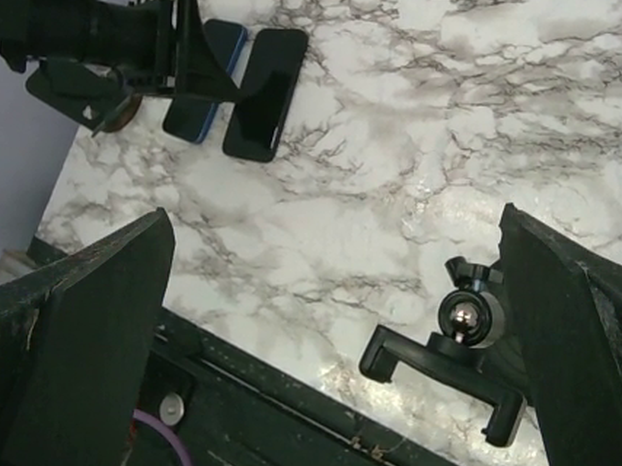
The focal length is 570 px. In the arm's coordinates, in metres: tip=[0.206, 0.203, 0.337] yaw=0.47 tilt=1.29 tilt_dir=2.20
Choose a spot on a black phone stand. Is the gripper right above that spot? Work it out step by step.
Black phone stand: at (472, 351)
Where the gripper would land: (563, 320)
Gap right in the image ≈ -0.012 m
Gap up in the image ≈ -0.026 m
Image right, in the arm's axes = (cos(yaw), sin(yaw)) = (cos(0.47), sin(0.47)) = (0.892, 0.453)
Image up, in the arm's axes = (-sin(yaw), cos(yaw)) = (-0.453, 0.892)
Move = gap right × image right + gap up × image up = -0.012 × (0.892, 0.453) + (-0.026) × (-0.453, 0.892) = (0.001, -0.029) m
Target = tip + move = (0.206, 0.203) + (0.001, -0.029) = (0.207, 0.174) m
Length of the move = √(0.001² + (-0.029)²) = 0.029 m
Lined up (within 0.02 m)? 0.029 ≥ 0.02, so no
